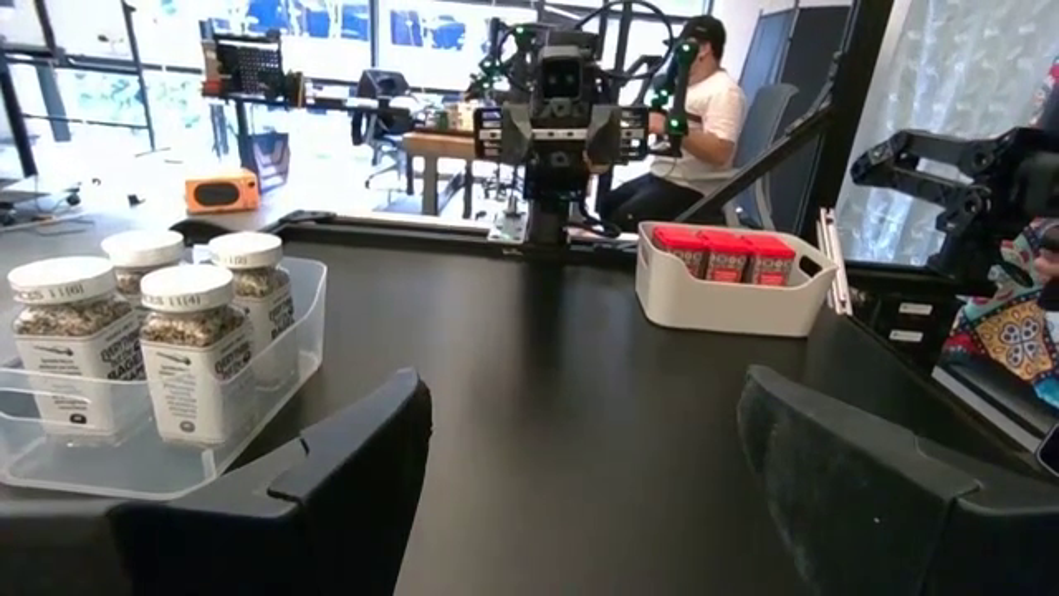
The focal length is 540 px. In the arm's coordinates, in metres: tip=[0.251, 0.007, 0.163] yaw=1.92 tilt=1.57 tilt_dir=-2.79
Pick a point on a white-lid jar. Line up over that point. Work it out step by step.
White-lid jar: at (141, 250)
Where the gripper would land: below the image
Gap right in the image ≈ -0.238 m
Gap up in the image ≈ 0.205 m
Image right, in the arm's axes = (cos(yaw), sin(yaw)) = (cos(1.92), sin(1.92)) = (-0.342, 0.940)
Image up, in the arm's axes = (-sin(yaw), cos(yaw)) = (-0.940, -0.342)
Move = gap right · image right + gap up · image up = -0.238 · (-0.342, 0.940) + 0.205 · (-0.940, -0.342) = (-0.111, -0.294) m
New position = tip + move = (0.251, 0.007) + (-0.111, -0.294) = (0.140, -0.287) m
Distance to move = √((-0.111)² + (-0.294)²) = 0.314 m
Lined up before moving (within 0.02 m)? 0.314 ≥ 0.02, so no
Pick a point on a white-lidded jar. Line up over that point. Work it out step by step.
White-lidded jar: at (196, 330)
Where the gripper would land: below the image
Gap right in the image ≈ -0.187 m
Gap up in the image ≈ 0.165 m
Image right, in the arm's axes = (cos(yaw), sin(yaw)) = (cos(1.92), sin(1.92)) = (-0.342, 0.940)
Image up, in the arm's axes = (-sin(yaw), cos(yaw)) = (-0.940, -0.342)
Move = gap right · image right + gap up · image up = -0.187 · (-0.342, 0.940) + 0.165 · (-0.940, -0.342) = (-0.091, -0.232) m
New position = tip + move = (0.251, 0.007) + (-0.091, -0.232) = (0.160, -0.225) m
Distance to move = √((-0.091)² + (-0.232)²) = 0.249 m
Lined up before moving (within 0.02 m)? 0.249 ≥ 0.02, so no
